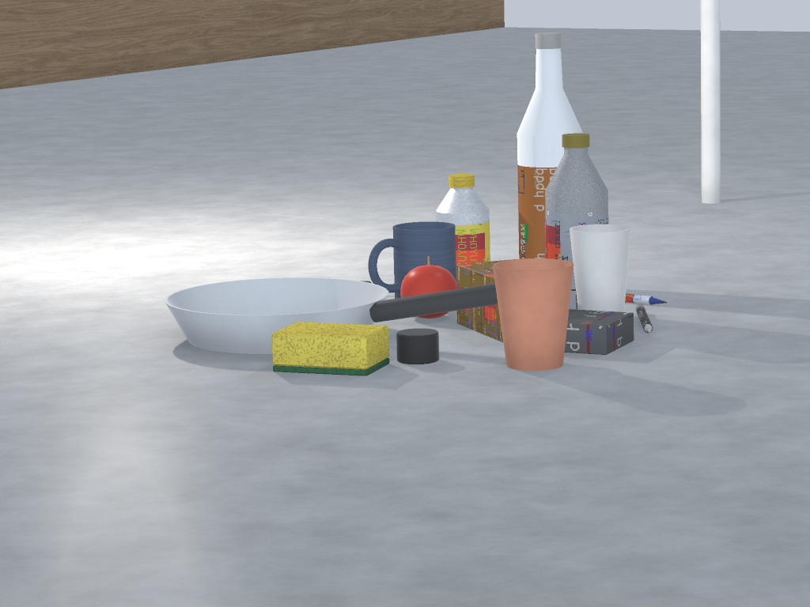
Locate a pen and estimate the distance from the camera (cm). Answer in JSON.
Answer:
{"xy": [644, 318], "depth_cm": 264.6}

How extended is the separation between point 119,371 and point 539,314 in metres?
0.429

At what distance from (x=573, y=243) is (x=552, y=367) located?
0.221 metres

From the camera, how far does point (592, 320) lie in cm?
252.9

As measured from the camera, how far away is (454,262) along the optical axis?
2.817 meters

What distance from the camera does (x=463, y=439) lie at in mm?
2145

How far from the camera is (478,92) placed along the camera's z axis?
5.531 metres

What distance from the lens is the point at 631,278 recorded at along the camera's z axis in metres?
2.968

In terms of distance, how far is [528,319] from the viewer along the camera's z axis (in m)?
2.419

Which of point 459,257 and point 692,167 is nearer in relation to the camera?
point 459,257

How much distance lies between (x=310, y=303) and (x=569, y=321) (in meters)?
0.346

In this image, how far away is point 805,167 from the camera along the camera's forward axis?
4.018 meters

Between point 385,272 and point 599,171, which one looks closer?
point 385,272

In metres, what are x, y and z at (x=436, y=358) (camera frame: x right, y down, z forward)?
(0.031, 0.055, 2.488)

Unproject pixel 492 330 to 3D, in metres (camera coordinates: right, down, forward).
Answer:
(0.092, 0.029, 2.607)

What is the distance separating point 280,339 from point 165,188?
153.9 centimetres

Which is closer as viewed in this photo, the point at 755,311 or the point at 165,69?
the point at 755,311

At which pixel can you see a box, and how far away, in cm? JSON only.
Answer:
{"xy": [598, 331], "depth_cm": 250.2}

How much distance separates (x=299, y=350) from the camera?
96.38 inches
